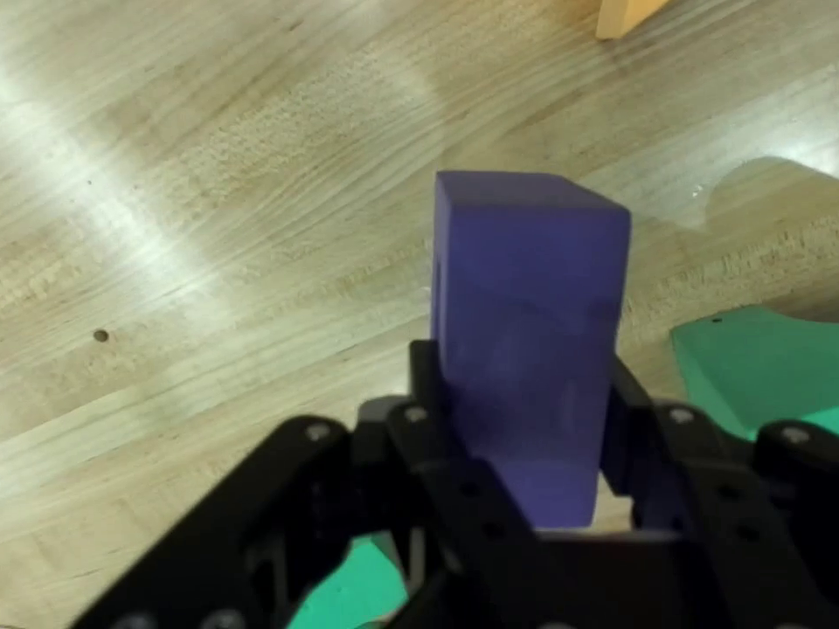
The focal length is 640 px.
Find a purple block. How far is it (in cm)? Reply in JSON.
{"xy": [530, 232], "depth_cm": 13.1}
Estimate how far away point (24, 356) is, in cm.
30.7
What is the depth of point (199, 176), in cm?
26.5
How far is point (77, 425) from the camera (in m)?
0.32
